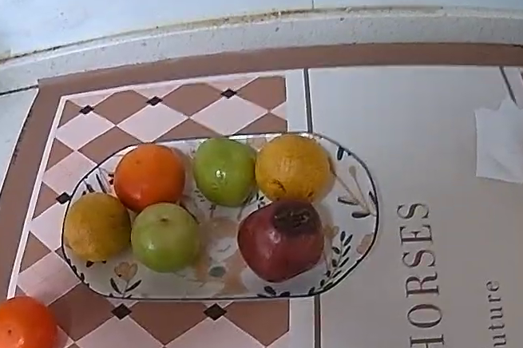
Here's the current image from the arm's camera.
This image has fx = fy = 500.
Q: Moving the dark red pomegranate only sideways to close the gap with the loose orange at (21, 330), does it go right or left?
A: Left
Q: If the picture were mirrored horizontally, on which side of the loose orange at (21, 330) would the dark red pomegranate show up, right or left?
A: Left
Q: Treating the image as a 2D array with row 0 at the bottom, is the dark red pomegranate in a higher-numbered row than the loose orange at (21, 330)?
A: Yes
